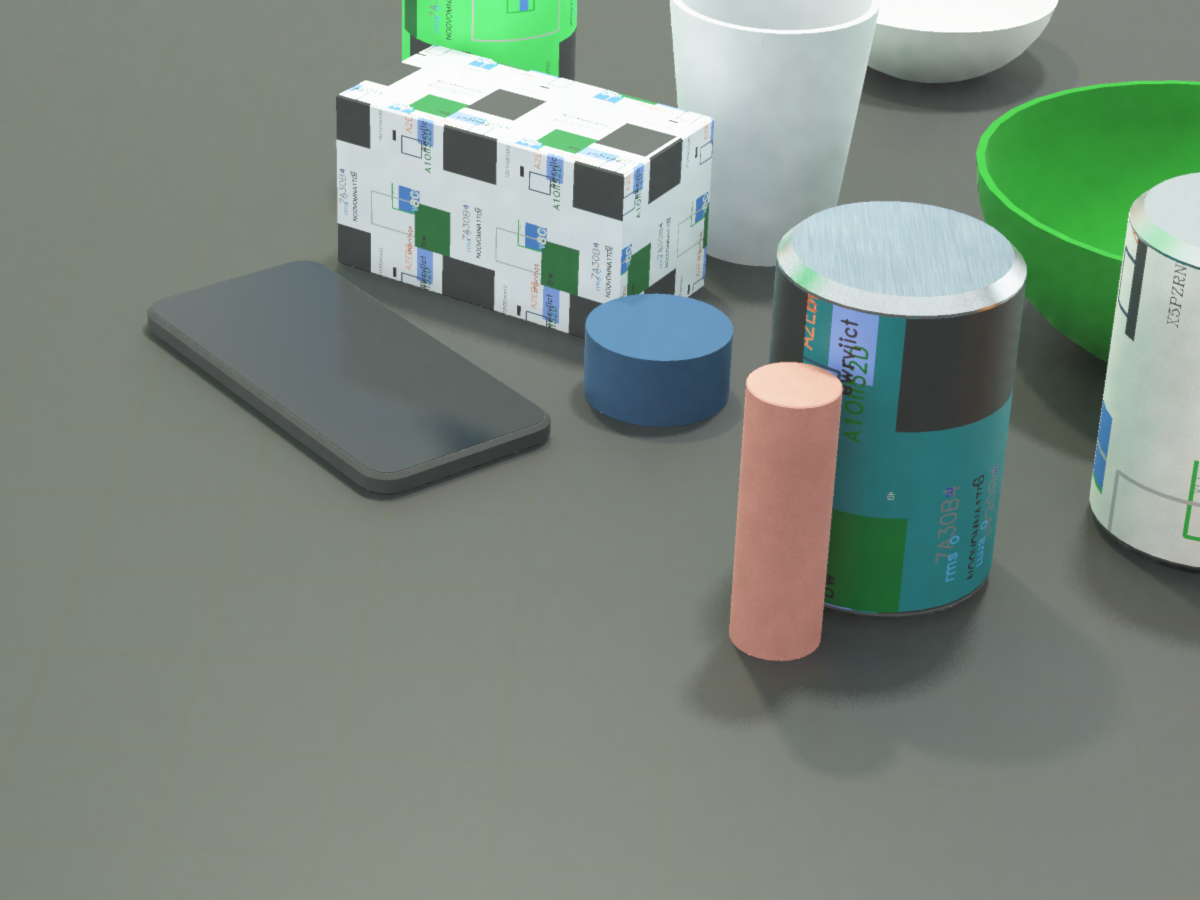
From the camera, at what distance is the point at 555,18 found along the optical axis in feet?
3.511

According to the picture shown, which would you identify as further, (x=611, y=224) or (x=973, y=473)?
(x=611, y=224)

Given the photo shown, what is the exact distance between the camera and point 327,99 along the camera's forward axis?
1.193 metres

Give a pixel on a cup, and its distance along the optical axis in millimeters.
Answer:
(771, 109), 1023 millimeters

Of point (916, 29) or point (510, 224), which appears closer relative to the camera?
point (510, 224)

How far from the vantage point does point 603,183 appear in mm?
971

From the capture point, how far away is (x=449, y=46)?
106.6cm

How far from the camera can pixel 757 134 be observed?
40.54 inches

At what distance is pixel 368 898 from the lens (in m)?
0.724

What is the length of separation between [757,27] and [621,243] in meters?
0.147

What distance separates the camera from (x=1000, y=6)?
1.269m

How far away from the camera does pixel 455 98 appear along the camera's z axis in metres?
1.020

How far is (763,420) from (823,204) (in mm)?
284

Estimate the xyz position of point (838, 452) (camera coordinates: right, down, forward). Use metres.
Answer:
(0.070, 0.001, 0.820)

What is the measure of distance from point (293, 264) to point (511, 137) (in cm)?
10.2

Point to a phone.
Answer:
(349, 376)

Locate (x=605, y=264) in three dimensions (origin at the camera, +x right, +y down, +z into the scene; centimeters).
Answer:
(0.2, -6.6, 98.5)

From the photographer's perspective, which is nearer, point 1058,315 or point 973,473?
point 973,473

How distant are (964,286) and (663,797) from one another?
171mm
